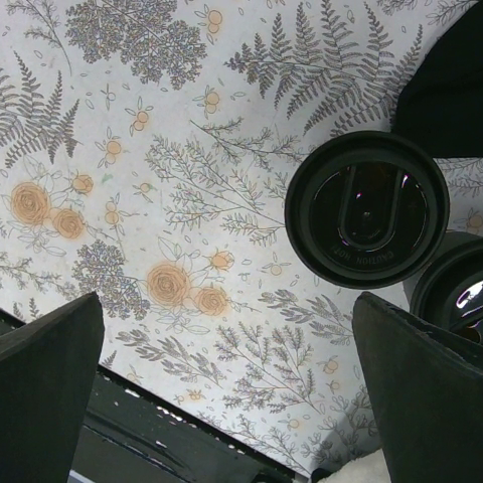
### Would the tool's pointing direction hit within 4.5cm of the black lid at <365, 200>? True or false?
false

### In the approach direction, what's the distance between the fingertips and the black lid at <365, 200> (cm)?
8.6cm

